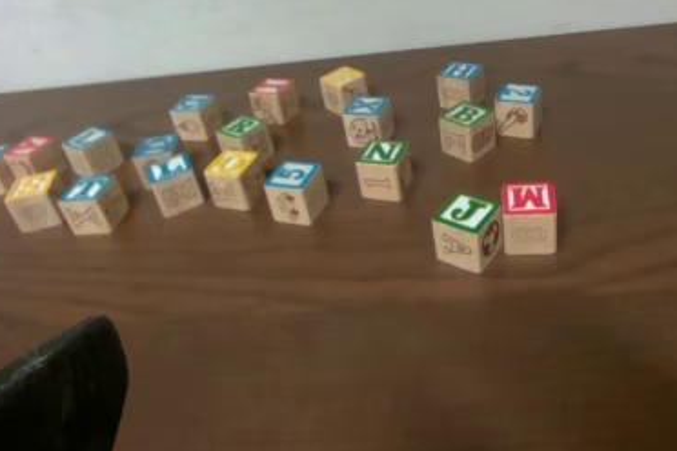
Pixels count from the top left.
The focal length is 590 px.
**Question:** With x increasing to the right across the image, is the x-coordinate of the yellow-faced wooden cube at pixel (344,82) less than that of the yellow block at pixel (232,164)?
**Answer:** no

**Question:** Listing them left to right as the camera sees them, which should I name first, the yellow block at pixel (232,164) or the yellow-faced wooden cube at pixel (344,82)?
**Answer:** the yellow block

